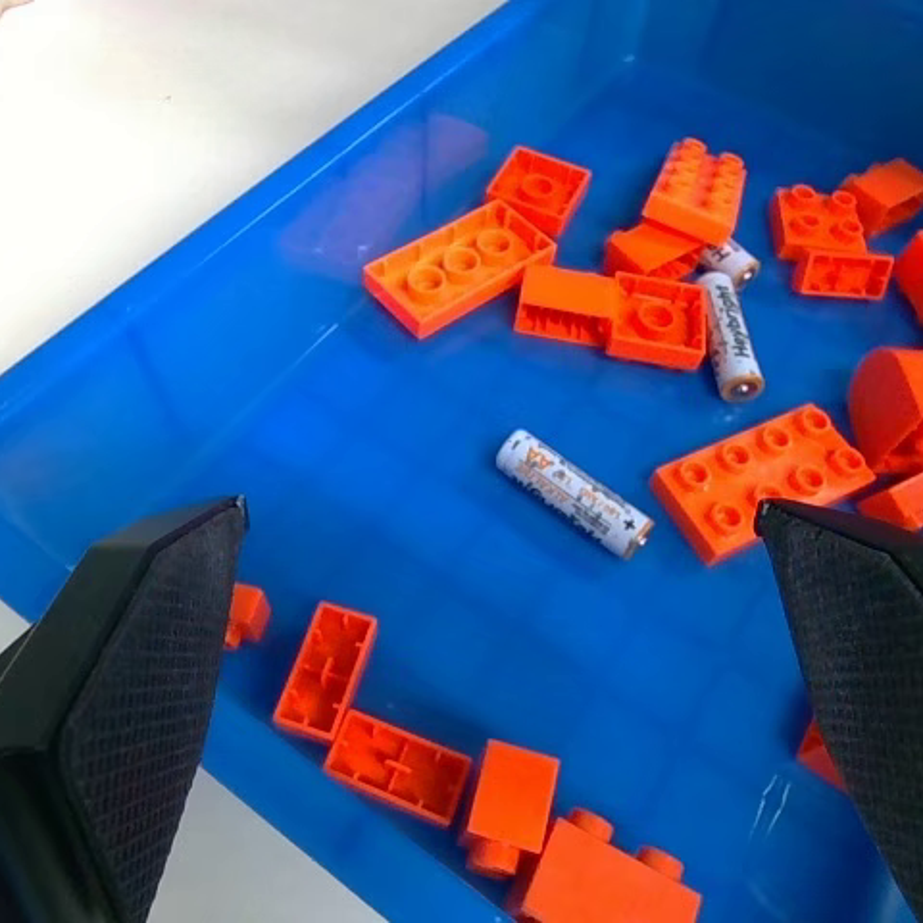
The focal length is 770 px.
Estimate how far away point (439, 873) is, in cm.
12.2
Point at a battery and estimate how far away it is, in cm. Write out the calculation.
Position in the image: (525, 460)
Endpoints: (504, 442), (642, 543)
Apparent size = √((642 - 504)² + (543 - 442)²) = 171 px
Actual size ≈ 4.8 cm
Distance = focal length × actual size / apparent size = 770 × 4.8 / 171 = 21.6 cm
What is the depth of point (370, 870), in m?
0.12
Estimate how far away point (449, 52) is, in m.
0.24
